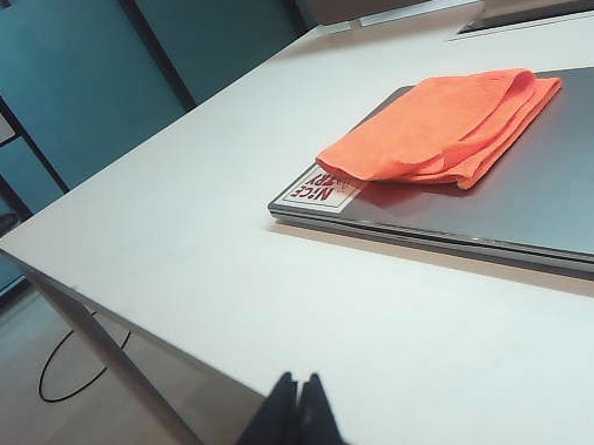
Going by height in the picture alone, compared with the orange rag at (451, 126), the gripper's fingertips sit lower.
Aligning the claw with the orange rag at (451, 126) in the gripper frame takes 0.084 meters right and 0.104 meters down.
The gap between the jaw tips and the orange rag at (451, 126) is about 0.365 meters.
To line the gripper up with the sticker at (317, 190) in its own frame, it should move 0.029 meters left and 0.168 meters down.
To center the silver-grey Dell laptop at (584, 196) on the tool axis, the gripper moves 0.144 meters right and 0.091 meters down.
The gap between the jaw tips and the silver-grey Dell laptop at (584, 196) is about 0.273 meters.
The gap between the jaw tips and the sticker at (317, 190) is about 0.381 meters.
